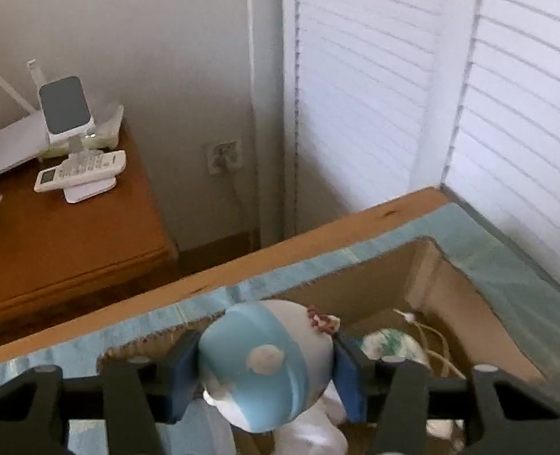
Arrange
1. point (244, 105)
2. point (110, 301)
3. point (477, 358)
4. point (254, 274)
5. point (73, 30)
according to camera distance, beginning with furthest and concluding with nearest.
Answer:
point (244, 105) > point (73, 30) > point (110, 301) > point (254, 274) > point (477, 358)

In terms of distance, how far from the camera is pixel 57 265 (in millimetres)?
441

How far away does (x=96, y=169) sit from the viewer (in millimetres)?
535

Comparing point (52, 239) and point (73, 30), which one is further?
point (73, 30)

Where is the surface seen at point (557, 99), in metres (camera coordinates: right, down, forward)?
(0.238, -0.111, 0.299)

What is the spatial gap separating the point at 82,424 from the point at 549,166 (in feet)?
1.42

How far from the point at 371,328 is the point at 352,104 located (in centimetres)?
45.1

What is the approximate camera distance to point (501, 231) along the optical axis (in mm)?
409

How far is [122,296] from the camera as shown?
45.6 cm

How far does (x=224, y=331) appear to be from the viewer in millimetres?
136

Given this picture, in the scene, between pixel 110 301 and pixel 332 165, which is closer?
pixel 110 301

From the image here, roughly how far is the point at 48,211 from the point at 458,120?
1.697ft

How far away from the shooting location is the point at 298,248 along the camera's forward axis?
1.234 ft

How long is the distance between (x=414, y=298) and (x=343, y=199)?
1.616ft

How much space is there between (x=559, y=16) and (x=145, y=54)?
0.67 m

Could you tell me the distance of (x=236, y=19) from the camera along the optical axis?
0.75 metres

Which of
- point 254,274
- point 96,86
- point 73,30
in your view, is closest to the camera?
point 254,274

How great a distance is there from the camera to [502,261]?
14.14 inches

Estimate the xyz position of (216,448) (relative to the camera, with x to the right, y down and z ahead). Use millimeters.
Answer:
(-34, 120, 210)

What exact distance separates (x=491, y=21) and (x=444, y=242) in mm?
216

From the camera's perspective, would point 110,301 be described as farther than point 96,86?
No

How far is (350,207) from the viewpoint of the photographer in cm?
77.2

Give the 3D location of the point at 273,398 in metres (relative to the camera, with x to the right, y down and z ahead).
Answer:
(-0.002, 0.052, 0.124)
